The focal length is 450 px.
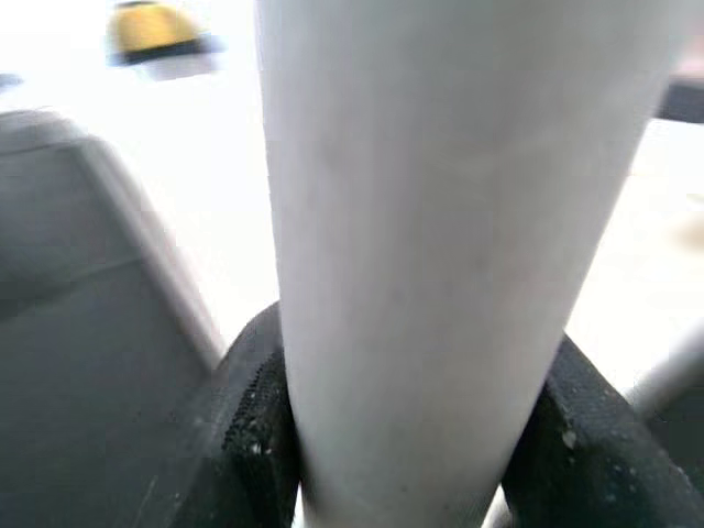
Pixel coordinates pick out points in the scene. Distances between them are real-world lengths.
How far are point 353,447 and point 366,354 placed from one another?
0.049 ft

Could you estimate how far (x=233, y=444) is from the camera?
56mm

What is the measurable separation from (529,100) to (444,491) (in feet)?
0.16

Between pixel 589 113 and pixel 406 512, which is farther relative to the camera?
pixel 406 512

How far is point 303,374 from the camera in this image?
0.189 feet

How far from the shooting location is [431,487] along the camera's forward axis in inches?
2.32

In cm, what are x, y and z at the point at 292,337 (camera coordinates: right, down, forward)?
(-0.8, 1.0, 5.7)

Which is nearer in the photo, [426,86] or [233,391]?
[426,86]

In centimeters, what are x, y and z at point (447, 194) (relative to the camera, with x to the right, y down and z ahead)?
(1.0, -0.7, 4.5)

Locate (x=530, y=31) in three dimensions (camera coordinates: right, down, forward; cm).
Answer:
(1.5, -1.9, 3.6)

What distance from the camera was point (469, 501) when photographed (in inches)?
2.51

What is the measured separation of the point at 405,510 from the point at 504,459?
0.01 metres

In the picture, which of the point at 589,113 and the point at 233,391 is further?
the point at 233,391

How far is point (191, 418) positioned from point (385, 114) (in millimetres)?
46

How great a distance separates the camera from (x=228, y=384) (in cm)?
6.3

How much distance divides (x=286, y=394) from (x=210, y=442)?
1.2cm

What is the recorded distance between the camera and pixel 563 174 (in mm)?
44

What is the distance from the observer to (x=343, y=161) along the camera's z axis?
0.151 feet

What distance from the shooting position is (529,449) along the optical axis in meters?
0.06

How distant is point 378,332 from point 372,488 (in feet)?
0.08

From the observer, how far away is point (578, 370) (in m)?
0.06
